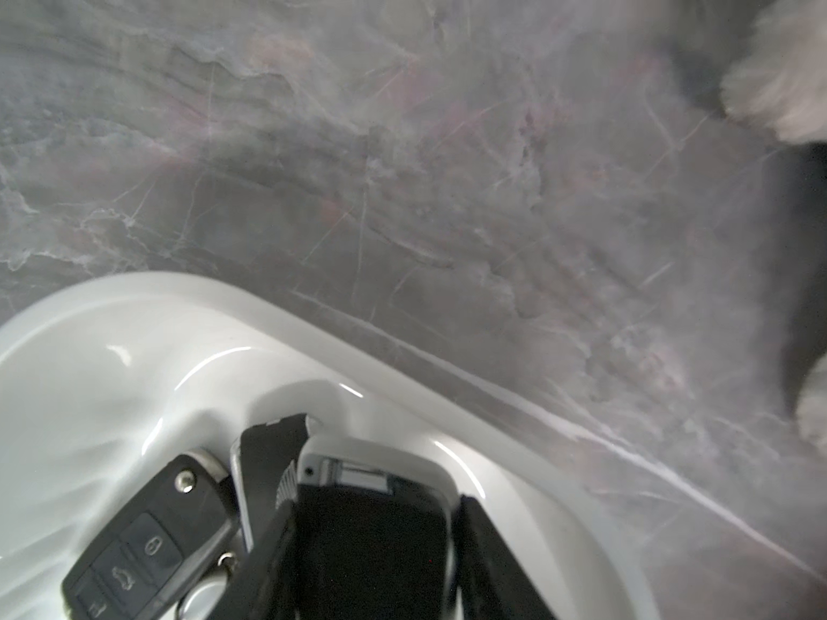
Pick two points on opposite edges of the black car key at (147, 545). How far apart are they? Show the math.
Real span ≈ 3.6 cm
Opposite edges: (116, 514), (190, 588)
Span in the image = √((190 − 116)² + (588 − 514)²) = 105 px
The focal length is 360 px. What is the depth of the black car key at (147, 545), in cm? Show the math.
Distance from the camera = focal length × real span ÷ span in the image = 360 × 3.6 ÷ 105 = 12.3 cm
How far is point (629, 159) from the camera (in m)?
0.143
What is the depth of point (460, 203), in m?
0.143
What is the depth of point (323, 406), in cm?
13.8
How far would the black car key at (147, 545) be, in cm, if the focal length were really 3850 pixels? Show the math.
Distance from the camera = focal length × real span ÷ span in the image = 3850 × 3.6 ÷ 105 = 132.0 cm
